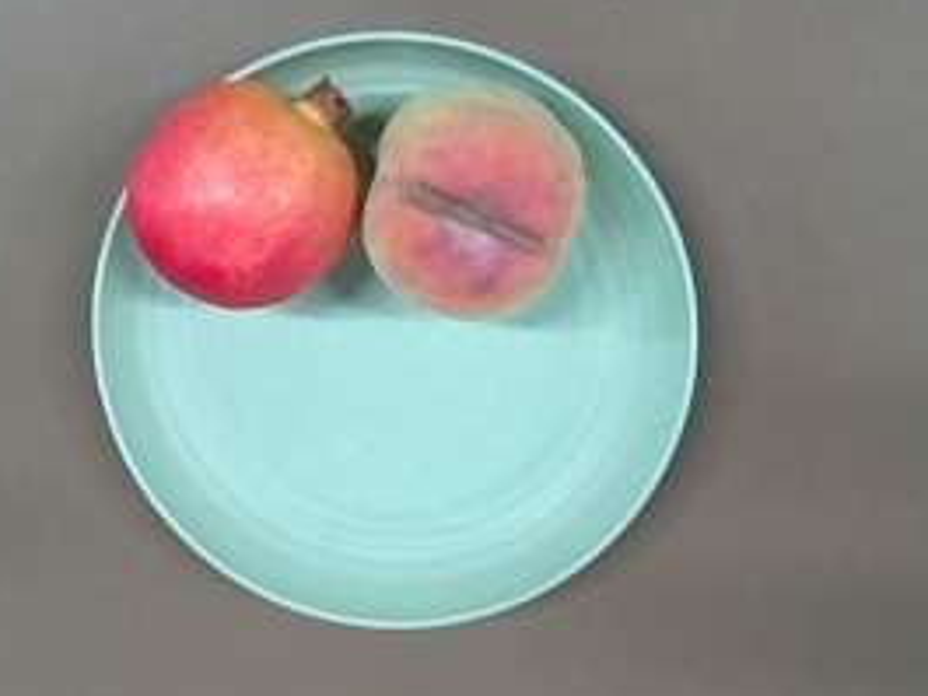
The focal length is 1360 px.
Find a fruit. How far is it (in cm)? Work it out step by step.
Position in the image: (478, 183)
Opposite edges: (450, 314), (500, 89)
Apparent size = √((500 - 450)² + (314 - 89)²) = 230 px
Actual size ≈ 7.6 cm
Distance = focal length × actual size / apparent size = 1360 × 7.6 / 230 = 44.9 cm
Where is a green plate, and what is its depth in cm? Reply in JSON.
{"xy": [383, 463], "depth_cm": 53.3}
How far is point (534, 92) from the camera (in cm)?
49.3
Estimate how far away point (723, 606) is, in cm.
53.5
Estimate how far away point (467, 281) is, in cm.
44.5
